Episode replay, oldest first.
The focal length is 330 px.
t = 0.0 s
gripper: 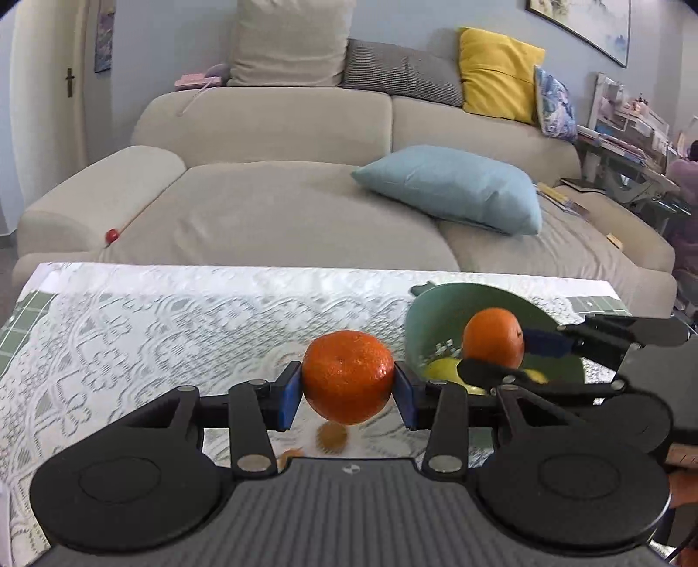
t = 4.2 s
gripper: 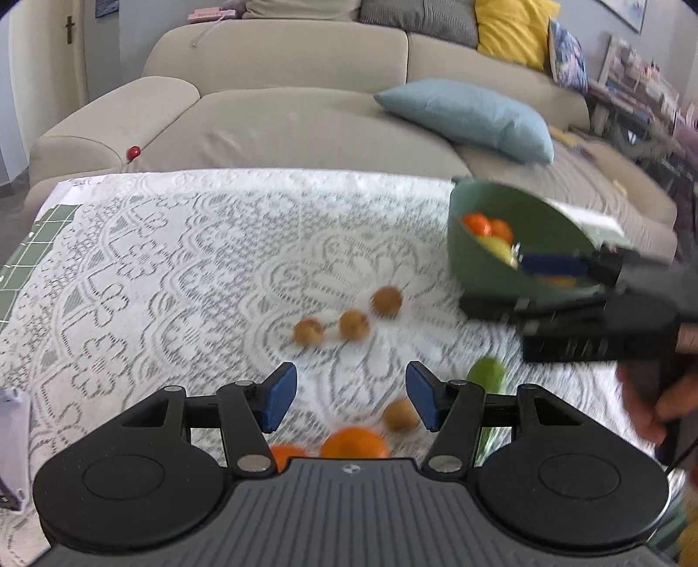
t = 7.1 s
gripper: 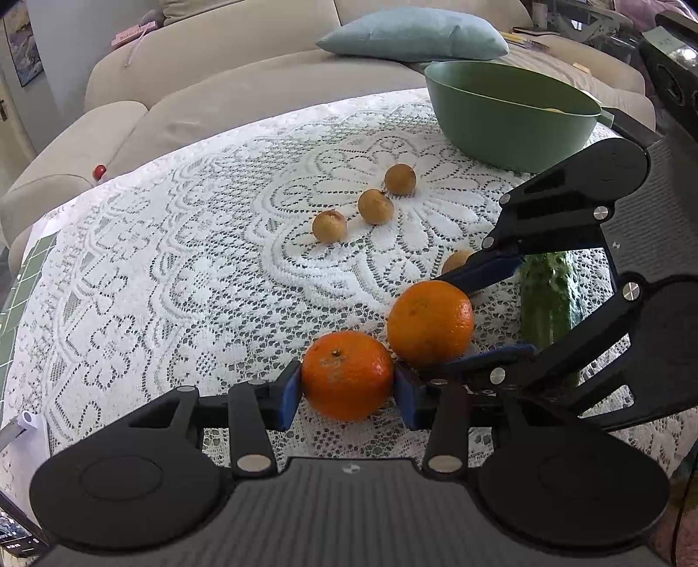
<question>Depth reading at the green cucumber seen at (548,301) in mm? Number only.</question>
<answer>150</answer>
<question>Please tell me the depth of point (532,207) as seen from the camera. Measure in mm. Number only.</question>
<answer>142</answer>
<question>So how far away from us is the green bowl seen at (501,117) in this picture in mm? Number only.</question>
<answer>224</answer>
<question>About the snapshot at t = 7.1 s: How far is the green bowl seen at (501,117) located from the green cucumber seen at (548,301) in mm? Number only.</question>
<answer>169</answer>
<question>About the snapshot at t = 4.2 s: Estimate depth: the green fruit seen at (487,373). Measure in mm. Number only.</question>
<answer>232</answer>
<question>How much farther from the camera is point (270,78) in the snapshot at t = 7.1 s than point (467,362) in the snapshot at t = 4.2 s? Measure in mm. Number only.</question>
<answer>315</answer>
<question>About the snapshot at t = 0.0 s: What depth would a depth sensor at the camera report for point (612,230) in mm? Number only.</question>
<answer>887</answer>
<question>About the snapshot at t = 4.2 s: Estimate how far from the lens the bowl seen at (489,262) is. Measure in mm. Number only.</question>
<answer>269</answer>
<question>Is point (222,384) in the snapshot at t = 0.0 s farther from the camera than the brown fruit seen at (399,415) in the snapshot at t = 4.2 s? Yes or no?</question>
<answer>Yes</answer>
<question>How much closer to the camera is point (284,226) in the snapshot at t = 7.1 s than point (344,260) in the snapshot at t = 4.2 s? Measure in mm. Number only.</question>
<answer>93</answer>
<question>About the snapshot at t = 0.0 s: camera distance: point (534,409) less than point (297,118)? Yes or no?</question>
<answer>Yes</answer>
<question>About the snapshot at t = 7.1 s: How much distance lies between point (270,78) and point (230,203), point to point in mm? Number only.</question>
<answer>489</answer>
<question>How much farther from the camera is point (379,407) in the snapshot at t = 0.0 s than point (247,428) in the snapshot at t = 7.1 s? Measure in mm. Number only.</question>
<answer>60</answer>
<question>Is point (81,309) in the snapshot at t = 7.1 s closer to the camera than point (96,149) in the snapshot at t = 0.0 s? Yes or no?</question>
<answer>Yes</answer>
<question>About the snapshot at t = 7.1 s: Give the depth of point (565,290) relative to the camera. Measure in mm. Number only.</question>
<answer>148</answer>
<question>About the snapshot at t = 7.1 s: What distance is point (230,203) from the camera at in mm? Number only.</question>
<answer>298</answer>
